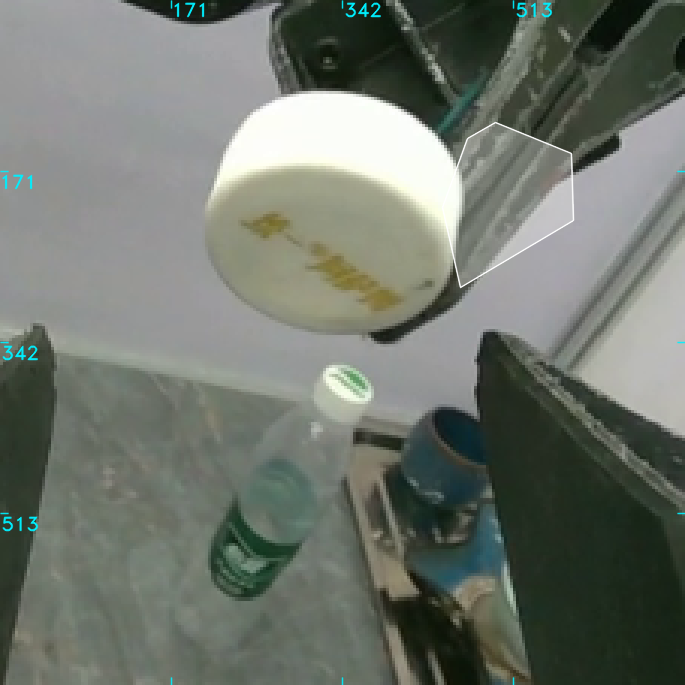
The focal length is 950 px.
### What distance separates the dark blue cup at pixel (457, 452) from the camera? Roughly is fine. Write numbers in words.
Thirty-four inches

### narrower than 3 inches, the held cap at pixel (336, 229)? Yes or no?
Yes

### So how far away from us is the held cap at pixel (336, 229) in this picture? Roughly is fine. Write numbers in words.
Four inches

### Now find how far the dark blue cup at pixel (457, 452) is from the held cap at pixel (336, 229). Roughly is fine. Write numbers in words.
Thirty-two inches

